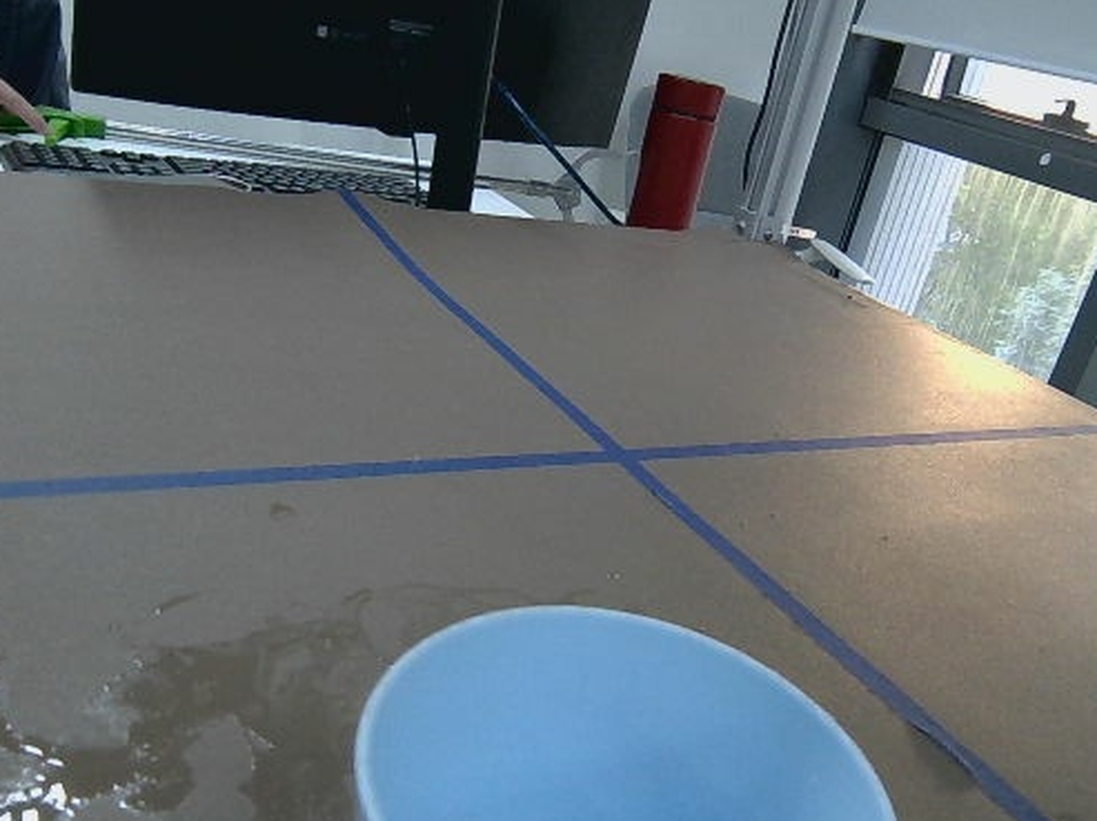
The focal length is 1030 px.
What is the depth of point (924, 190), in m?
2.543
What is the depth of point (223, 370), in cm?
44.0
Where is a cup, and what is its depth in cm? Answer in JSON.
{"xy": [606, 804], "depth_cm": 17.8}
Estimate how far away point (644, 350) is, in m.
0.587
